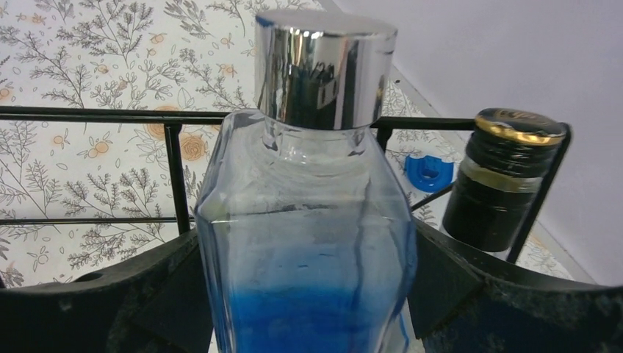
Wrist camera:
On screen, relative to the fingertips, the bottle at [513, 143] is higher.
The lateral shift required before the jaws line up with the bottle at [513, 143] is 7.0 cm right.
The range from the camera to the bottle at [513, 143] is 10.9 cm.
